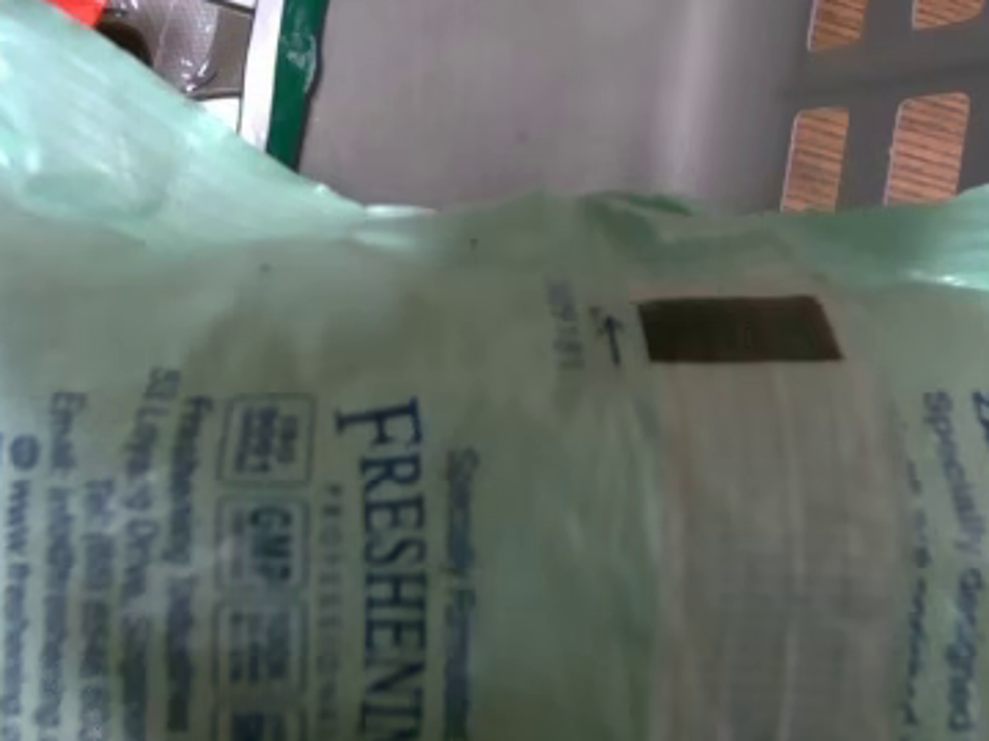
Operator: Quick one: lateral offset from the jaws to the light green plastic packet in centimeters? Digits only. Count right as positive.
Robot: 0.1
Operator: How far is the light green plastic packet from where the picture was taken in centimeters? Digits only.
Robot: 5.6
